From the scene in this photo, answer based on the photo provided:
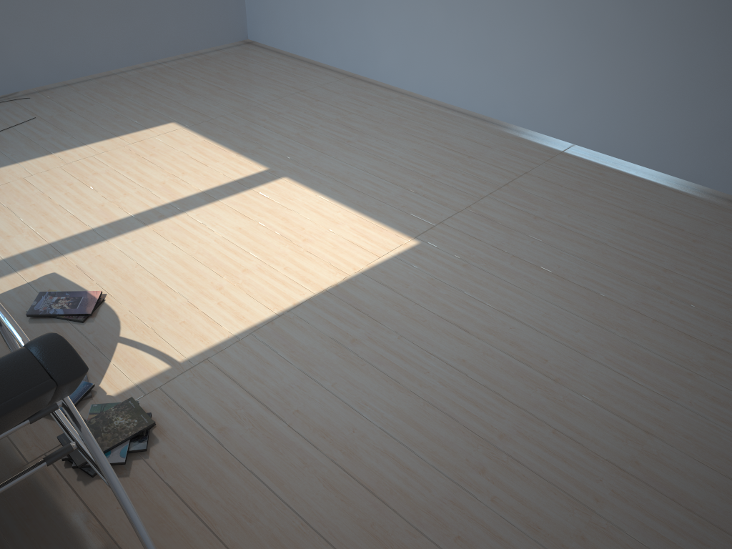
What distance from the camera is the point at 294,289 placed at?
3.35 metres

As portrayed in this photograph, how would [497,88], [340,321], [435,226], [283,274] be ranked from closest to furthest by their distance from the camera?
1. [340,321]
2. [283,274]
3. [435,226]
4. [497,88]

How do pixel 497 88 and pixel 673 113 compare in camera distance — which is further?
pixel 497 88

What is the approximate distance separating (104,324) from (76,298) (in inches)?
9.9

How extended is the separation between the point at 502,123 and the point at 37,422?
410 cm

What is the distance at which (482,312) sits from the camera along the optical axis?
3.23 m

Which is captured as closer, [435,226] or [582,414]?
[582,414]

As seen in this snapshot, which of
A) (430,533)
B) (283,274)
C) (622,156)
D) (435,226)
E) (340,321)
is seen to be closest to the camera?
(430,533)

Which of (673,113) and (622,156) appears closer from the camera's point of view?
(673,113)

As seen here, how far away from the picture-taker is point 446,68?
544 centimetres

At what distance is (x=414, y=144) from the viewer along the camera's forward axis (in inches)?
194

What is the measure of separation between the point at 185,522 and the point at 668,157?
3.93 meters

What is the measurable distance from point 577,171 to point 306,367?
9.04ft

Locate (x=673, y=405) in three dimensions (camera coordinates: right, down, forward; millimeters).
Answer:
(1322, 565, 2729)

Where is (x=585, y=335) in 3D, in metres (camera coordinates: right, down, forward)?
(1.07, 0.30, 3.10)

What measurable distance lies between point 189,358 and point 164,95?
3.58m

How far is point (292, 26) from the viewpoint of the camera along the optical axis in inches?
258

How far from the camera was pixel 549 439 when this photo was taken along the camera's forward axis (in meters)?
2.56

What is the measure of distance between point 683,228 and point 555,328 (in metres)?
1.45

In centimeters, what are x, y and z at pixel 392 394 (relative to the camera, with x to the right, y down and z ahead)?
(11, 52, 274)

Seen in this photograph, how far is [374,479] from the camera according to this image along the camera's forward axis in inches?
93.9

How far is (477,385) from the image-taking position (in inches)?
110

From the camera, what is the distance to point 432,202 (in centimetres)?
417
